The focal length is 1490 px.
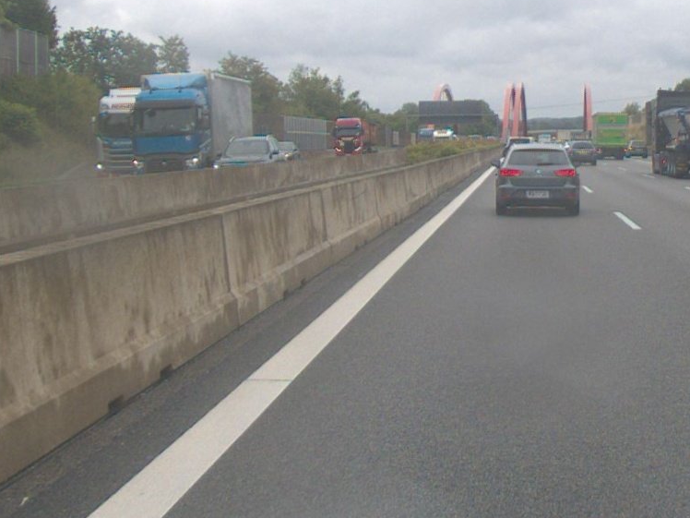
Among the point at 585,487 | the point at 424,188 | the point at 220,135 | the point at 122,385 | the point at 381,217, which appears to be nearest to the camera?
the point at 585,487

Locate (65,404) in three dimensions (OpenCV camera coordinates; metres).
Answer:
(-1.36, 0.67, 7.69)

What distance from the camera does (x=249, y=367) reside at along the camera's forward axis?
10.1 meters

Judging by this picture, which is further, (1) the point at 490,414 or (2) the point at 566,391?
(2) the point at 566,391

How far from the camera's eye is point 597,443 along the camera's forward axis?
7354 millimetres

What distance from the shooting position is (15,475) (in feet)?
22.8

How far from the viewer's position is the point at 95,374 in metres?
8.28

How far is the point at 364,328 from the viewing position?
11.9 meters

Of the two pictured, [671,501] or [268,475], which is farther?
[268,475]

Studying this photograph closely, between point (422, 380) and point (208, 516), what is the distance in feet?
11.0

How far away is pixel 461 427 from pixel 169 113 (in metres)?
50.1

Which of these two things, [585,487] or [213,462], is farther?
[213,462]

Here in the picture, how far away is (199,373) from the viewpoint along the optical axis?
32.3 feet

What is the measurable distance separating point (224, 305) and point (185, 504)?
5.27 meters

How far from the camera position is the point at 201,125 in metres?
55.4

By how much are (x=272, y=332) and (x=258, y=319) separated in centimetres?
89

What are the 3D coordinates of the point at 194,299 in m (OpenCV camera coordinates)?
(-1.05, 0.26, 10.85)

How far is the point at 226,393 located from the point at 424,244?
1277 cm

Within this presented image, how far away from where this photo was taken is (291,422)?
801 centimetres

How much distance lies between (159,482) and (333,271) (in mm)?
10392

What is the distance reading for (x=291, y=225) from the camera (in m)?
15.3

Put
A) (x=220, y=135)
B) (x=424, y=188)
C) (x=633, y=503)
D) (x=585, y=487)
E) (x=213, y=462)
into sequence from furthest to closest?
(x=220, y=135), (x=424, y=188), (x=213, y=462), (x=585, y=487), (x=633, y=503)

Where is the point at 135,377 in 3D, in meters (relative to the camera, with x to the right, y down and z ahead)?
(-1.20, 0.65, 9.01)
